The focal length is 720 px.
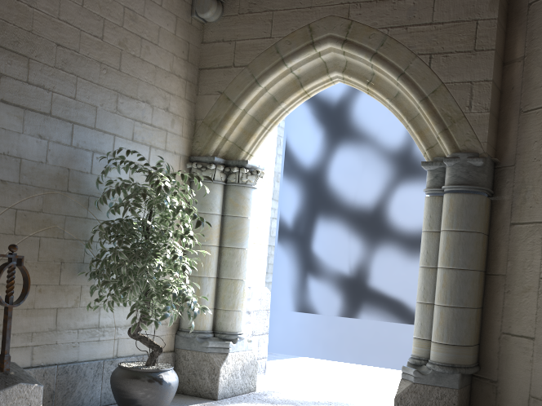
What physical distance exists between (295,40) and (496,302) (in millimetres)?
2225

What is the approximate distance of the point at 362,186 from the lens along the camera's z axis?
6735mm

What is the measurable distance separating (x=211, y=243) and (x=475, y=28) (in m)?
2.28

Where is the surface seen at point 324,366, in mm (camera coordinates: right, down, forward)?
(551, 1683, 7320)

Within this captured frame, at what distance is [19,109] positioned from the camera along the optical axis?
3.94 m

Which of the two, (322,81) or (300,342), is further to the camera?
(300,342)

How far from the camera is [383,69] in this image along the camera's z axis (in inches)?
188

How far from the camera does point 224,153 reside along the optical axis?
5391 millimetres

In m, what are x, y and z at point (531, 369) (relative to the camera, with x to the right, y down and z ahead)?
(1.50, 0.95, 4.04)

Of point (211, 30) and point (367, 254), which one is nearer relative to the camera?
point (211, 30)

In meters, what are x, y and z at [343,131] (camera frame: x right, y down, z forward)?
(0.68, -0.66, 6.89)

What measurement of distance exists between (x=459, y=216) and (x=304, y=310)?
2761 mm

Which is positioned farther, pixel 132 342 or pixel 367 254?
pixel 367 254

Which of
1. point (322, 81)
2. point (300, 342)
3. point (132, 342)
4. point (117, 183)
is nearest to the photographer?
point (117, 183)

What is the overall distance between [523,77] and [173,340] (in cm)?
296

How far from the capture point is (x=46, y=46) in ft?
13.5

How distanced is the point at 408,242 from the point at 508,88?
2.14 metres

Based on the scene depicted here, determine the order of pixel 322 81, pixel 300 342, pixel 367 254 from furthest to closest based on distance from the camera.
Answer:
pixel 300 342, pixel 367 254, pixel 322 81

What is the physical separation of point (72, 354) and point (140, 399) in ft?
1.73

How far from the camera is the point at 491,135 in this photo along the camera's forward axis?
178 inches

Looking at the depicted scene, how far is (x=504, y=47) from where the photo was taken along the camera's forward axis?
185 inches

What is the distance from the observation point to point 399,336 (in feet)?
35.1

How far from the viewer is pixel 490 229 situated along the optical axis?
4603 millimetres
